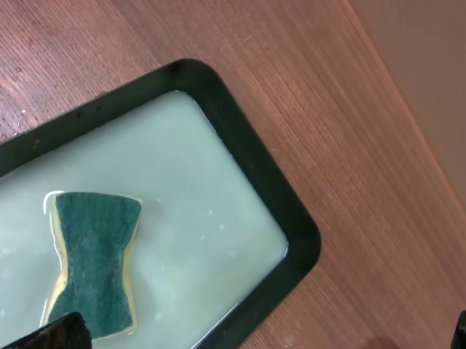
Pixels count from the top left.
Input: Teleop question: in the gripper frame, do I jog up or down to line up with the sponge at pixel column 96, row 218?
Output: Down
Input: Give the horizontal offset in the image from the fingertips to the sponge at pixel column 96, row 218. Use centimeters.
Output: Left by 10.7 cm
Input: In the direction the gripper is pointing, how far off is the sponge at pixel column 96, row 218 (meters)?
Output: Approx. 0.124 m
